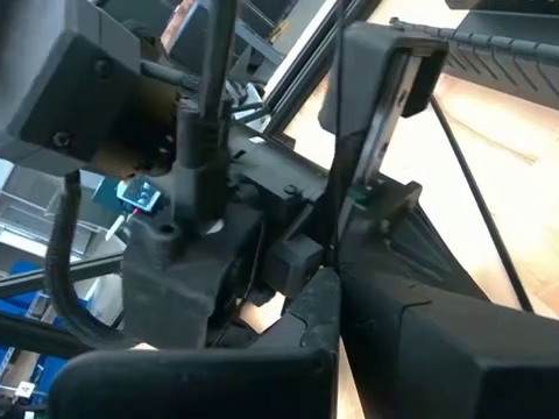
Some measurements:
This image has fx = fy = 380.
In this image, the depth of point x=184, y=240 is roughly 0.12 m.
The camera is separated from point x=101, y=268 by 0.50 m.
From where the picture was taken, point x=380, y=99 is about 0.13 m away.
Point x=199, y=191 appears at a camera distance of 0.12 m.
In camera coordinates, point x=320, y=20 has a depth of 0.47 m.
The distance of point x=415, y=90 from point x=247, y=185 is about 0.08 m.
